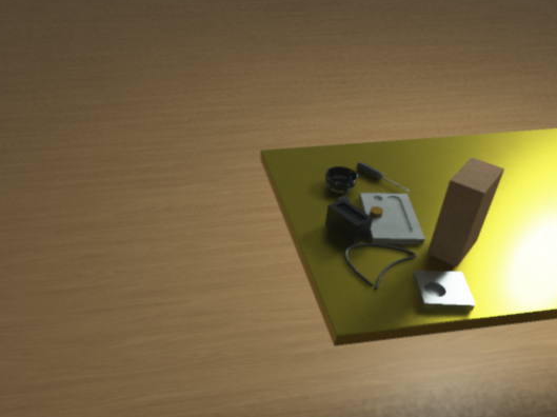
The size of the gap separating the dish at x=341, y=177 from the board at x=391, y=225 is 1.0in.
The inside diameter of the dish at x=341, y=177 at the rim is 2.7in.
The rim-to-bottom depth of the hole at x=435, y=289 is 0.4in.
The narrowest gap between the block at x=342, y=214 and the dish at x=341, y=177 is 3.3in.
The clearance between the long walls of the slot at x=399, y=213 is 1.2in.
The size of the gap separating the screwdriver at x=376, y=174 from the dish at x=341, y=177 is 1.7in.
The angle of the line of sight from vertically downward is 54 deg.
